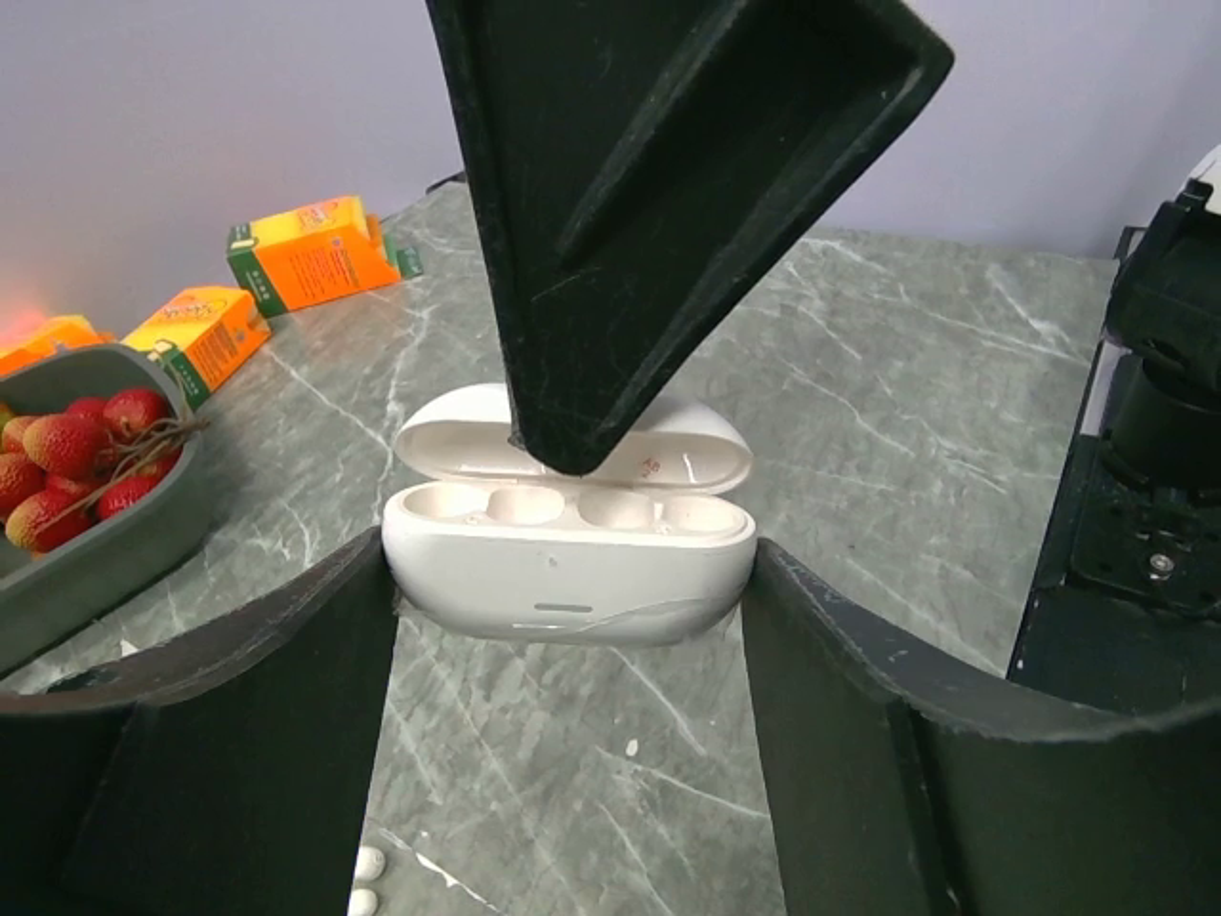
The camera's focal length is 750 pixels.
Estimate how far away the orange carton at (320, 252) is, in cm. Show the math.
True size ≈ 13.4 cm
Opposite edges: (236, 276), (381, 235)
Apparent size = sqrt((381 - 236)^2 + (276 - 235)^2) = 151 px
Distance = focal length * true size / apparent size = 750 * 13.4 / 151 = 66.6 cm
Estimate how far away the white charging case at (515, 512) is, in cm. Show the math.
True size ≈ 6.5 cm
Opposite edges: (387, 503), (755, 529)
Apparent size = sqrt((755 - 387)^2 + (529 - 503)^2) = 369 px
Distance = focal length * true size / apparent size = 750 * 6.5 / 369 = 13.2 cm
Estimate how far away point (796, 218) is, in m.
0.100
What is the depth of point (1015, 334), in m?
0.520
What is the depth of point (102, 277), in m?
0.659
